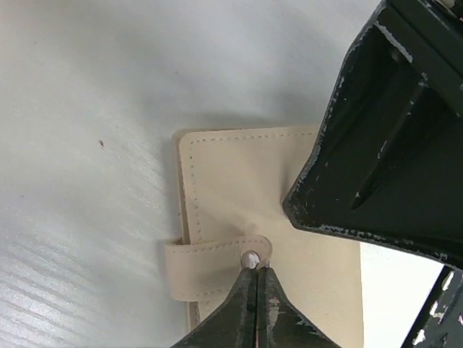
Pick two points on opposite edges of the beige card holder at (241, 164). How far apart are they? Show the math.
True span ≈ 7.5 cm
Edge pixels: (166, 247), (345, 240)
Span in the image = √((345 - 166)² + (247 - 240)²) = 179 px
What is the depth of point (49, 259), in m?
0.146
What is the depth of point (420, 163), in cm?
10.5
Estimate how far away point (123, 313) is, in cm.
15.7
